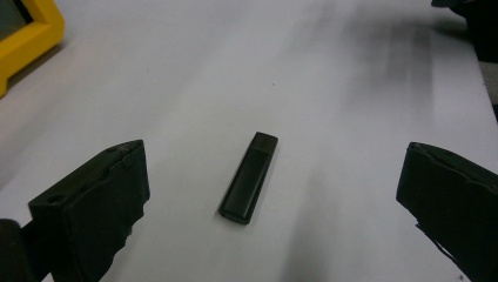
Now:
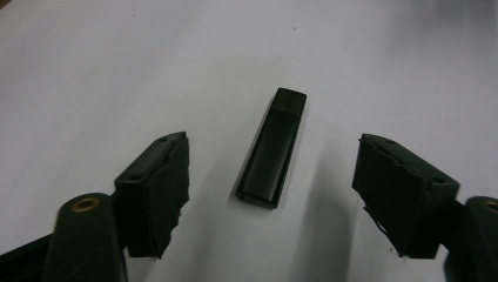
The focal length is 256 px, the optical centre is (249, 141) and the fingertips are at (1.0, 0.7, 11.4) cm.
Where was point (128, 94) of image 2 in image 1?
[139, 133]
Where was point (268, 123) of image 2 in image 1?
[246, 159]
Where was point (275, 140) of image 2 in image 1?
[251, 172]
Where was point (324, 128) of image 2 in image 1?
[291, 164]
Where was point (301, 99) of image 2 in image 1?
[273, 141]
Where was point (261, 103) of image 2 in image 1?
[243, 144]
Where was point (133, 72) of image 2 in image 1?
[144, 116]
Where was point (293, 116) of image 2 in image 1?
[266, 154]
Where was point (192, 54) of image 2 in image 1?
[191, 103]
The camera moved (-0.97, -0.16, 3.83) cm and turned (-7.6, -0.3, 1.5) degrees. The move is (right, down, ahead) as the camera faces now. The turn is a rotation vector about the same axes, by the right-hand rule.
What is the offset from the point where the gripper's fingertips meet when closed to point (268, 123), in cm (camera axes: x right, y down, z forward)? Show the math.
Match in image 1: (246, 159)
Lens distortion: small
Without the rotation = (246, 159) rotated by (7.6, 0.3, -1.5) degrees = (247, 125)
Parallax in x = 247 - 268 = -21 px
Pixels from centre = 247 - 249 = -2 px
Depth = (focal length * move right - pixels from centre * move ahead) / parallax = (256 * (-0.97) - (-2) * 3.83) / (-21) = (-248.32 - (-7.66)) / (-21) = -240.66 / (-21) = 11.5 cm
Right of the camera = (x - centre x) * depth / focal length = (268 - 249) * 11.5 / 256 = 0.9 cm
Down from the camera = (y - centre y) * depth / focal length = (123 - 141) * 11.5 / 256 = -0.8 cm
Offset = (right, down, depth) - fingertips = (0.9, -0.8, 11.5) - (1.0, 0.7, 11.4) = (-0.1, -1.5, 0.1) cm
Is that point where the fingertips would close? maybe
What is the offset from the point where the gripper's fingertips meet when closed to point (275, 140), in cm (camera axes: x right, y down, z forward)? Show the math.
Match in image 1: (251, 172)
Lens distortion: small
Without the rotation = (251, 172) rotated by (7.6, 0.3, -1.5) degrees = (253, 138)
Parallax in x = 253 - 275 = -22 px
Pixels from centre = 253 - 249 = 4 px
Depth = (focal length * move right - pixels from centre * move ahead) / parallax = (256 * (-0.97) - 4 * 3.83) / (-22) = (-248.32 - 15.32) / (-22) = -263.64 / (-22) = 12.0 cm
Right of the camera = (x - centre x) * depth / focal length = (275 - 249) * 12.0 / 256 = 1.2 cm
Down from the camera = (y - centre y) * depth / focal length = (140 - 141) * 12.0 / 256 = 0.0 cm
Offset = (right, down, depth) - fingertips = (1.2, 0.0, 12.0) - (1.0, 0.7, 11.4) = (0.2, -0.7, 0.6) cm
Is that point where the fingertips would close? maybe
